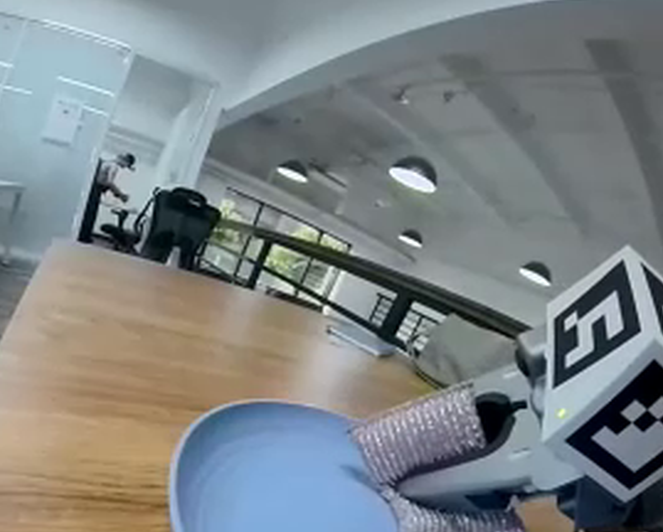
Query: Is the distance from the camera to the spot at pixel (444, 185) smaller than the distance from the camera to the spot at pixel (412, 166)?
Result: No.
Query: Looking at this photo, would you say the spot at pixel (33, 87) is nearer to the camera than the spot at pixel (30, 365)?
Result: No.
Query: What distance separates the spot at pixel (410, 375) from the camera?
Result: About 2.7 ft.
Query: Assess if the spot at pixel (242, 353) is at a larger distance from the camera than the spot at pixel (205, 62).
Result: No.
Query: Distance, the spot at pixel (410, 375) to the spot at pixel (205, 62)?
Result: About 13.2 ft.
